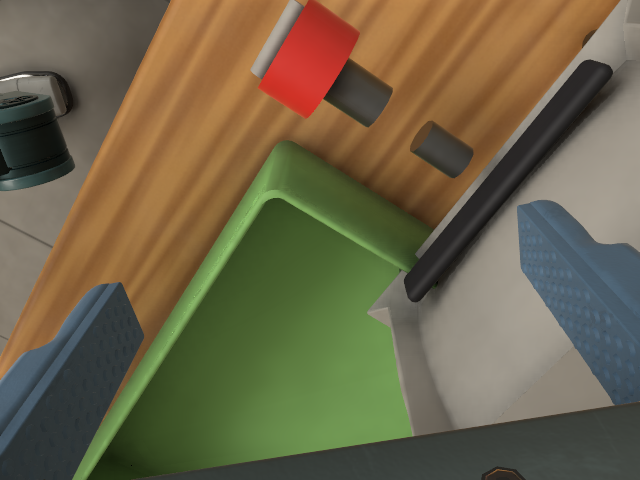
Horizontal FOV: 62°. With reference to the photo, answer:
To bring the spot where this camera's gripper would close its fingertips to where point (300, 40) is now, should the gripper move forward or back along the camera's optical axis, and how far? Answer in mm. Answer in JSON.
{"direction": "forward", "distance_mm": 69}

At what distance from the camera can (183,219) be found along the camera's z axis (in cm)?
38.7

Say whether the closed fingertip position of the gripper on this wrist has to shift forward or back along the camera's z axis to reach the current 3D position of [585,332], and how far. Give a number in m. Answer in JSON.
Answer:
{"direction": "back", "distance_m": 0.045}

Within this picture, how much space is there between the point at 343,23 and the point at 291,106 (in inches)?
1.65

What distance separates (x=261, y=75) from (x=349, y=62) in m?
0.040

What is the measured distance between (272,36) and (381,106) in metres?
0.058

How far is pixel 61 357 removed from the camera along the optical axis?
0.402 feet

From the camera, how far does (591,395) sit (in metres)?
0.191

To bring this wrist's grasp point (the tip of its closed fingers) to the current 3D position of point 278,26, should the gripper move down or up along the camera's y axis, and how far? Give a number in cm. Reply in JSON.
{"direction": "up", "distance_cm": 10.4}

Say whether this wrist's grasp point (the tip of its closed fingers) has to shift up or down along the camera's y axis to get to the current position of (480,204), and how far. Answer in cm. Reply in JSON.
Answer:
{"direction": "up", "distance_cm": 2.7}

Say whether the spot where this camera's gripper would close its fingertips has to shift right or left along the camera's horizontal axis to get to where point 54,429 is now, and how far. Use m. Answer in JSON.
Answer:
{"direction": "left", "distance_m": 0.055}

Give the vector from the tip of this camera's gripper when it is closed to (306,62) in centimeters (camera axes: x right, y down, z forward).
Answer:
(-0.5, -8.4, 7.2)

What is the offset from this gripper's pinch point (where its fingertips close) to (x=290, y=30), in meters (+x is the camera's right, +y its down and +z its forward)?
(-0.013, -0.102, 0.084)

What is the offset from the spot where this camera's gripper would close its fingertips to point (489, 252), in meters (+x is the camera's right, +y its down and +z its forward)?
(0.077, -0.004, 0.090)

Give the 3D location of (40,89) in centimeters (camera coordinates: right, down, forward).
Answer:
(-52.3, -28.2, 100.6)

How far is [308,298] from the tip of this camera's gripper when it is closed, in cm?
26.0

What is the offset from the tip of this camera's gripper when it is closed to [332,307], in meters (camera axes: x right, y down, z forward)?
(0.010, 0.042, 0.261)

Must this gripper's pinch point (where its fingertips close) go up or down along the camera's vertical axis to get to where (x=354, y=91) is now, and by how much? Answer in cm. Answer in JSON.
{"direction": "up", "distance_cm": 7.6}

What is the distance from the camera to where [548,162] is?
24.1 centimetres

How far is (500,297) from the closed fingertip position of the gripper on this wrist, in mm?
104
